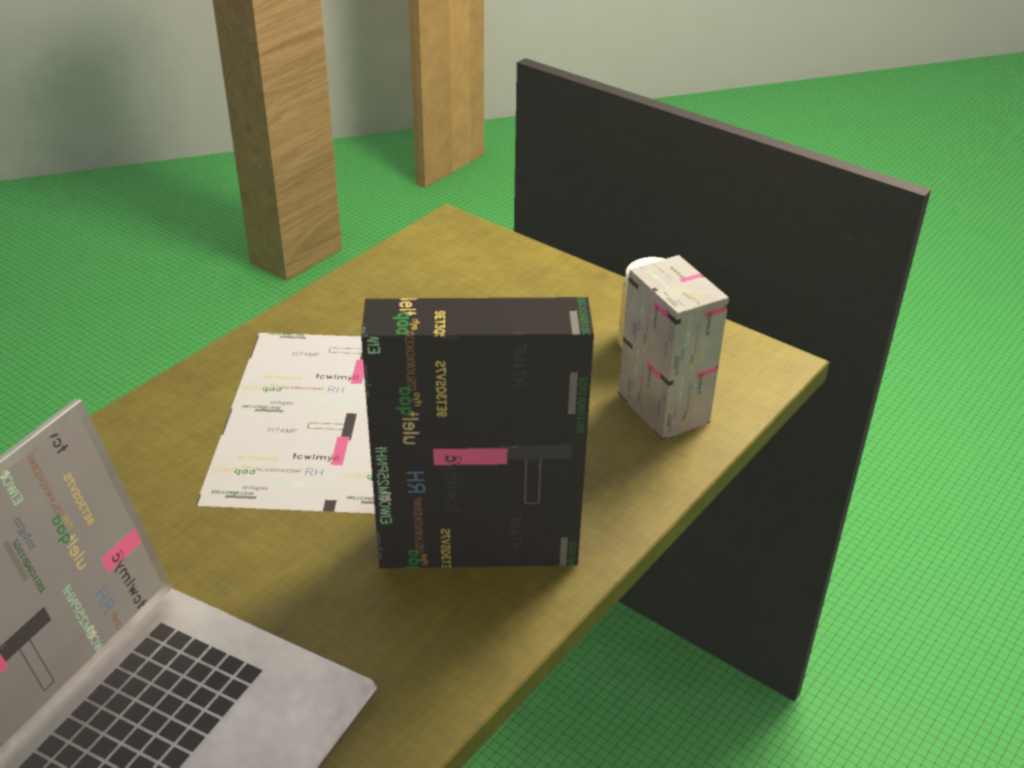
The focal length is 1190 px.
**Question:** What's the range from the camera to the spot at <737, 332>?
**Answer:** about 144 centimeters

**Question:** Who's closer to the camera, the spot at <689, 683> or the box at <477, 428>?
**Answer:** the box at <477, 428>

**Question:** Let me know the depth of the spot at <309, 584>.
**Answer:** about 111 centimeters

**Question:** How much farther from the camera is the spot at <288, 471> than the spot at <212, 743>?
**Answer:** about 27 centimeters

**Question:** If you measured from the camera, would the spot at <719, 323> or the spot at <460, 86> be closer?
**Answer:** the spot at <719, 323>

